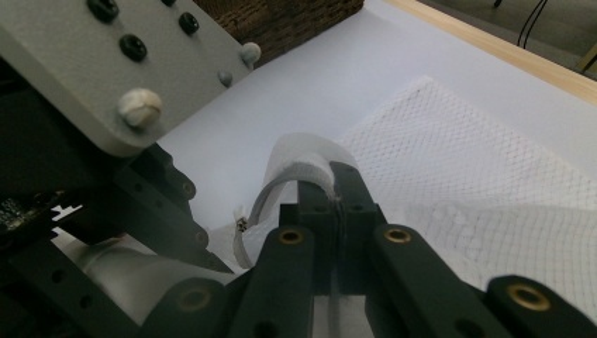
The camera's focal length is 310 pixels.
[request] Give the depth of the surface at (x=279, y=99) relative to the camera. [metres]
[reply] 0.339 m
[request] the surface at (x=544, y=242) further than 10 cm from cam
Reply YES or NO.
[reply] YES
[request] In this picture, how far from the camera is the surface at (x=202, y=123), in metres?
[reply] 0.332 m
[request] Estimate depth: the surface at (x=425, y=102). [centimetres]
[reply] 31.5 cm
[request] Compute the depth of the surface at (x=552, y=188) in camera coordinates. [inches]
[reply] 10.0 in
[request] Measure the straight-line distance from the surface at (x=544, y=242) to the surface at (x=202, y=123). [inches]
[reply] 12.9 in
